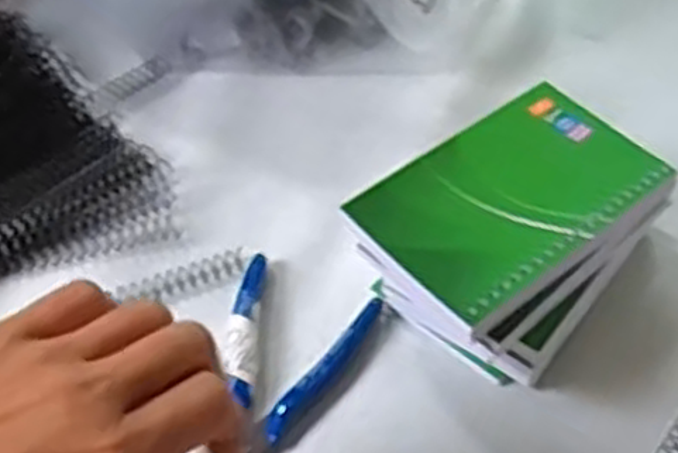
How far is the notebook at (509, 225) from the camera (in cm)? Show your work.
Endpoints: (404, 278), (607, 124)
Real size ~ 11.0 cm
Apparent size = sqrt((607 - 404)**2 + (278 - 124)**2) = 255 px
Focal length ~ 980 px
Depth = focal length * real size / apparent size = 980 * 11.0 / 255 = 42.3 cm
